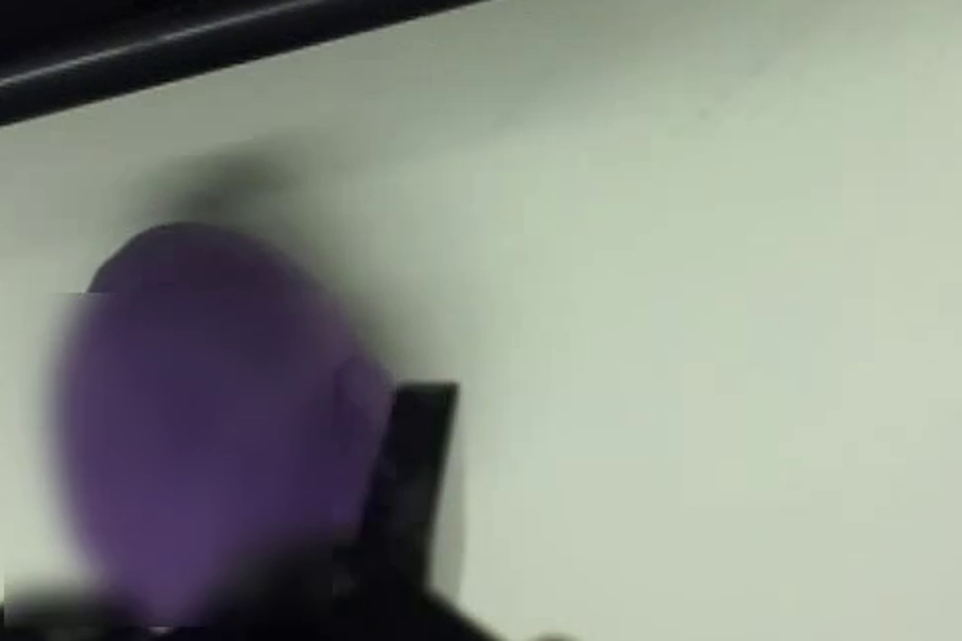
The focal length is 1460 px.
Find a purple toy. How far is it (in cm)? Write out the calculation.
Pixel: (224, 383)
Opposite edges: (64, 486), (350, 328)
Span in pixels = sqrt((350 - 64)^2 + (486 - 328)^2) = 327 px
Real span ≈ 6.3 cm
Distance from the camera = focal length * real span / span in pixels = 1460 * 6.3 / 327 = 28.1 cm
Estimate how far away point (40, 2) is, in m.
0.311
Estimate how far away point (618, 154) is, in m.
0.305
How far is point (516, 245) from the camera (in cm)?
31.2
